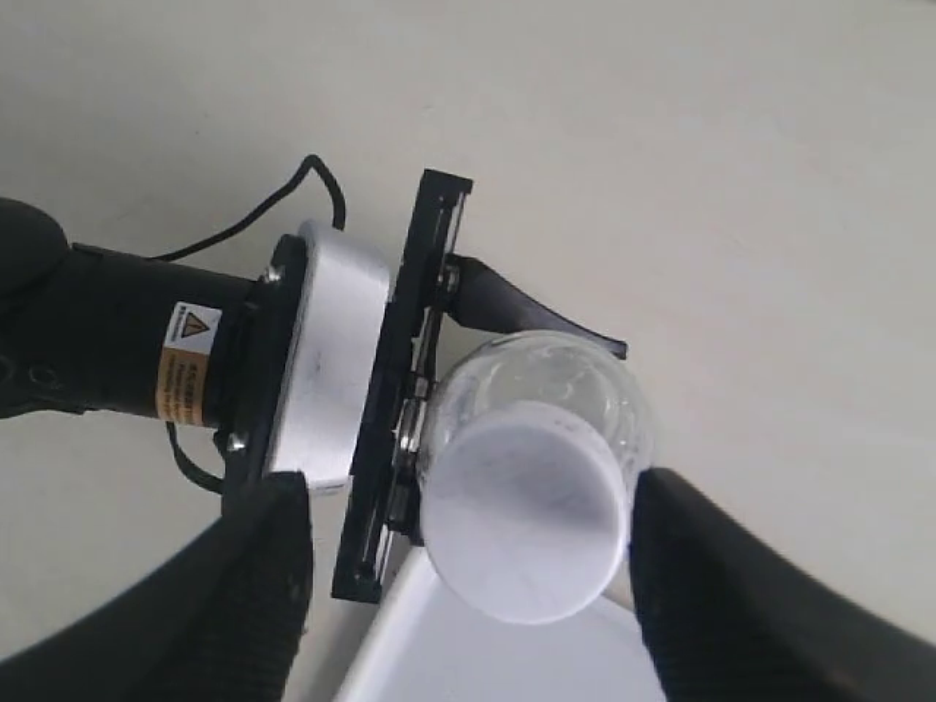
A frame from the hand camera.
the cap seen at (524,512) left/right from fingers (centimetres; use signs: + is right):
0.9
